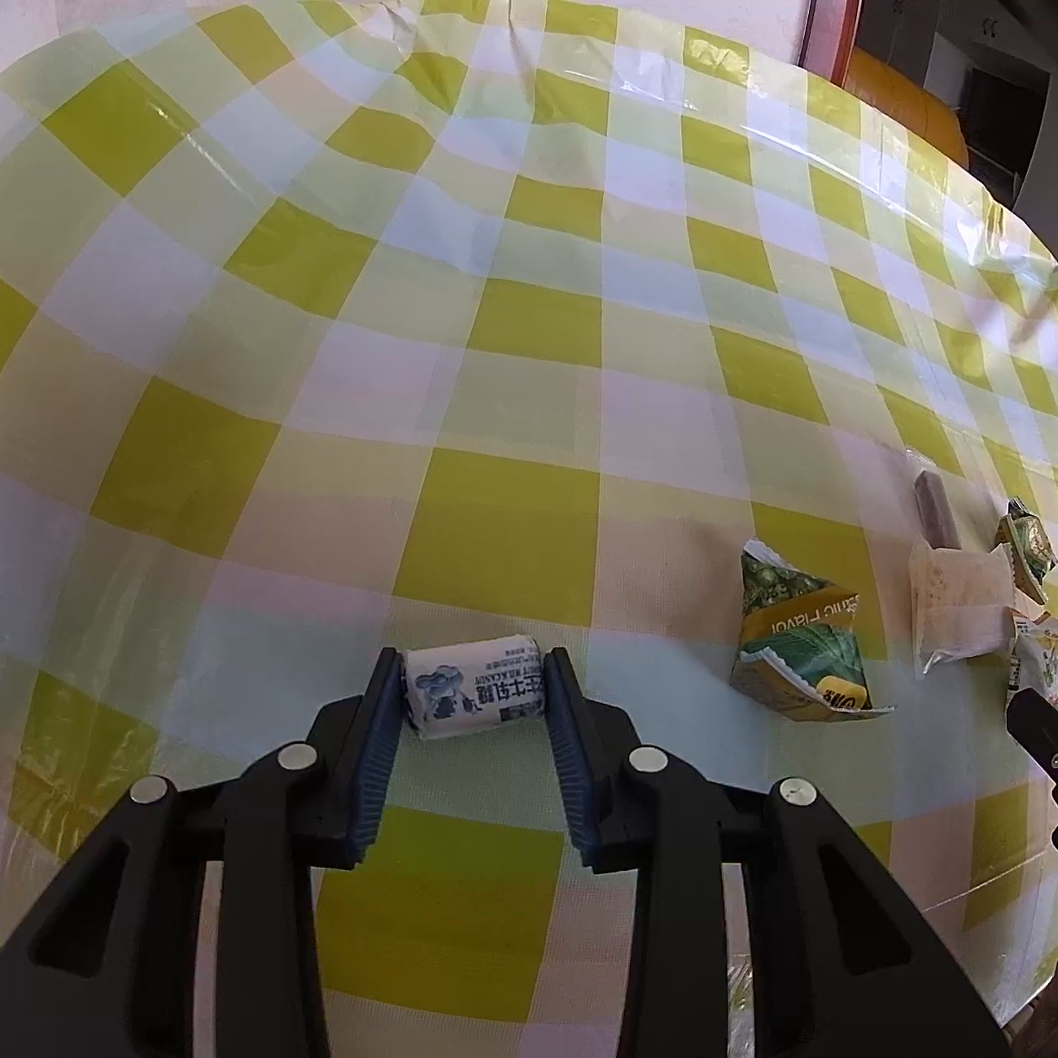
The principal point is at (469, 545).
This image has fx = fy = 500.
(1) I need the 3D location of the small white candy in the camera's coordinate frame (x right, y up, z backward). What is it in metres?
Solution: (-0.003, -0.034, -0.111)
